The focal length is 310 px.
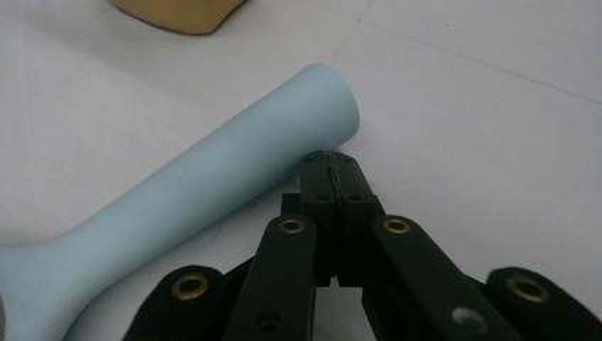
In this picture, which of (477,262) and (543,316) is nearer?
(543,316)

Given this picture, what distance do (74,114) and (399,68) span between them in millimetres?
144

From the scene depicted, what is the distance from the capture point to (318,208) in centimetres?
7.1

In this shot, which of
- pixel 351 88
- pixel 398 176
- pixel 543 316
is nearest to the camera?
pixel 543 316

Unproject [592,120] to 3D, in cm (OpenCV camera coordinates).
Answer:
(12.8, -2.2, 13.5)

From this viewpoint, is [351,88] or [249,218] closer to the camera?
[249,218]

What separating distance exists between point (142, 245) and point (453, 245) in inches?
3.96

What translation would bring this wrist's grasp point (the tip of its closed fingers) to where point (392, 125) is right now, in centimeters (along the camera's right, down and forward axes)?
(3.0, -2.5, 1.7)

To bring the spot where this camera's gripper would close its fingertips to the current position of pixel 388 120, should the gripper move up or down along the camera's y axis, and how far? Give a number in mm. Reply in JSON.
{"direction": "up", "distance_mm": 28}

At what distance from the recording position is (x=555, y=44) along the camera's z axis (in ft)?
0.523

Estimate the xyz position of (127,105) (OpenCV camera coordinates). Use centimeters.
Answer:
(-7.3, -2.7, 12.9)

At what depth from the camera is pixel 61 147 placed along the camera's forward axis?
0.118 metres

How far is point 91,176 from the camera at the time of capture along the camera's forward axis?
112mm

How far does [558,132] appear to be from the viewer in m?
0.131

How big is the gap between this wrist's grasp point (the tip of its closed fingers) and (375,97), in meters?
0.052

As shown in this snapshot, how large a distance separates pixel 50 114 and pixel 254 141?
0.317ft

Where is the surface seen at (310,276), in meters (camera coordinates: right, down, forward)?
(0.002, 0.018, 0.052)

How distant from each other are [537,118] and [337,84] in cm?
10.3

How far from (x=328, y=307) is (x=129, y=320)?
59 millimetres

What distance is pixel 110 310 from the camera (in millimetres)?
89

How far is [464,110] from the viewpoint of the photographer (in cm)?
13.5

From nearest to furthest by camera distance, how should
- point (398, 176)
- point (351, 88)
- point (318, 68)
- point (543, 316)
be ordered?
1. point (543, 316)
2. point (318, 68)
3. point (398, 176)
4. point (351, 88)

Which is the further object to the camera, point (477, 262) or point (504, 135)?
point (504, 135)

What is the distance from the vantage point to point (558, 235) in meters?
0.108

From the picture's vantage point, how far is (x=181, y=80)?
13.7cm

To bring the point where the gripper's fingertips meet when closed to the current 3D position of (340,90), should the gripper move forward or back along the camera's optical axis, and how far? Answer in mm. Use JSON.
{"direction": "back", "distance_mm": 22}
